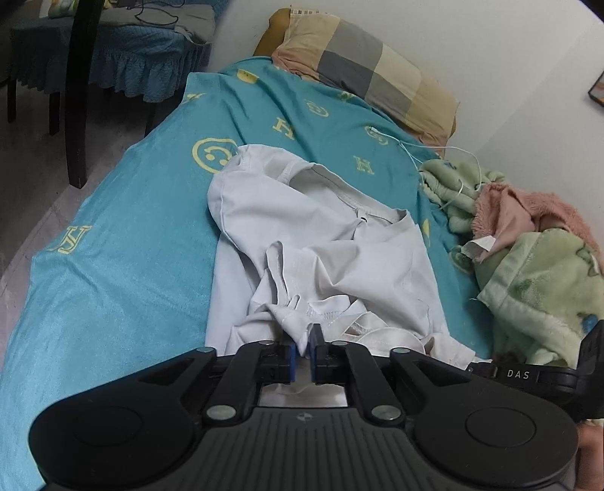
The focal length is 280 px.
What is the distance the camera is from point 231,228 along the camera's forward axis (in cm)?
23.5

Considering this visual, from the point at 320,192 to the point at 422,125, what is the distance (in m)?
0.756

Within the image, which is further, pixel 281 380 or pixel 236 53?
pixel 236 53

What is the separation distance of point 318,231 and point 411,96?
83.7cm

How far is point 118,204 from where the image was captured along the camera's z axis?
0.770ft

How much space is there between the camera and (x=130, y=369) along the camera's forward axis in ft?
0.524

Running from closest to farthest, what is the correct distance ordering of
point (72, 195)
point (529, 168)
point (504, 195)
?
point (504, 195) → point (72, 195) → point (529, 168)

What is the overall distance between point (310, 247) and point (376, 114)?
2.334 feet

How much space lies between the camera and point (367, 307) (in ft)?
0.726

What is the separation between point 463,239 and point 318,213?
0.505 m

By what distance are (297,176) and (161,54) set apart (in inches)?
27.25

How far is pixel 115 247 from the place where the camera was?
207 millimetres

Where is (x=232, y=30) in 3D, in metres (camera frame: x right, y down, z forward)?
(-0.296, -0.945, 0.818)

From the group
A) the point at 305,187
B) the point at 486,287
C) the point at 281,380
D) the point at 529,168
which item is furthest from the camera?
the point at 529,168

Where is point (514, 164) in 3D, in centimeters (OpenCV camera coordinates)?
(93.1, -43.8, 94.0)

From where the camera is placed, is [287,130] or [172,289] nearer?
[172,289]

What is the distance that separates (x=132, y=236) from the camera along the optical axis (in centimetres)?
22.0

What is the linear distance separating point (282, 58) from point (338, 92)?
215 mm

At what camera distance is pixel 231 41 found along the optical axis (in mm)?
858

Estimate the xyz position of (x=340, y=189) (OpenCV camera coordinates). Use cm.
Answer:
(4.7, -9.8, 36.4)

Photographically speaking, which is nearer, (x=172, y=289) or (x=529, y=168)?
(x=172, y=289)

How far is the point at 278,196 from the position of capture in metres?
0.259

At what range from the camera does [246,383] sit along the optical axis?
0.074 metres
